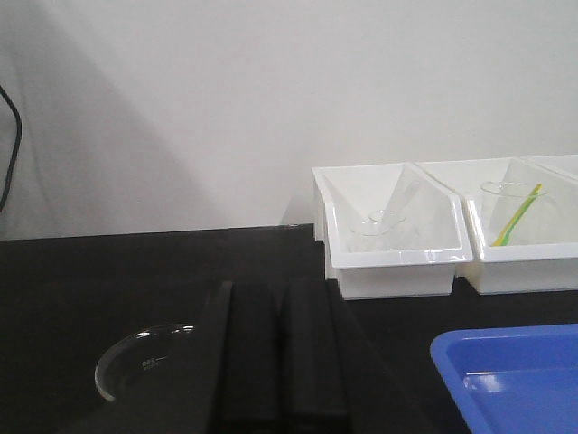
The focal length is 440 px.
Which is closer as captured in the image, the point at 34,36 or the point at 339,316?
the point at 339,316

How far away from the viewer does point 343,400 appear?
71 millimetres

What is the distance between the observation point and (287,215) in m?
0.78

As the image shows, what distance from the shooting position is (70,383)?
1.369 ft

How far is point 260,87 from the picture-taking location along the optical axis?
2.349 feet

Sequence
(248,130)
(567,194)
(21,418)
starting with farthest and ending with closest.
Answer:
(248,130) → (567,194) → (21,418)

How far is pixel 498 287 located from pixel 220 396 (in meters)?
0.52

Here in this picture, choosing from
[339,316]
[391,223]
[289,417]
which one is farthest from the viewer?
[391,223]

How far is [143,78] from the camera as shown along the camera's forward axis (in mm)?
710

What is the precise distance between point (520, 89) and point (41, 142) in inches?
30.61

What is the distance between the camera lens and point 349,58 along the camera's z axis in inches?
27.73

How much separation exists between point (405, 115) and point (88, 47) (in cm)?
51.1

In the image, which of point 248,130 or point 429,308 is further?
point 248,130

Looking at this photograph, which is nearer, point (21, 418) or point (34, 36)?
point (21, 418)

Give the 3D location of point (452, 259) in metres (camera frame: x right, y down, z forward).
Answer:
(0.190, 0.063, 0.486)

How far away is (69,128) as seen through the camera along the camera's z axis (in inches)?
28.75

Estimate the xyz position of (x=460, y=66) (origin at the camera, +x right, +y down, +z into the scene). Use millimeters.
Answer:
(288, -212, 710)

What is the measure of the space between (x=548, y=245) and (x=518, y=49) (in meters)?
0.37

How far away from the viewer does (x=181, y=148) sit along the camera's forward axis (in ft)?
2.44

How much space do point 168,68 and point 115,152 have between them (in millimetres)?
165

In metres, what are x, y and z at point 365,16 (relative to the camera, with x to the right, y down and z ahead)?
(0.134, -0.281, 0.687)

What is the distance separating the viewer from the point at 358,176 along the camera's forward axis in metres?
0.70

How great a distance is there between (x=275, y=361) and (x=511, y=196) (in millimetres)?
648
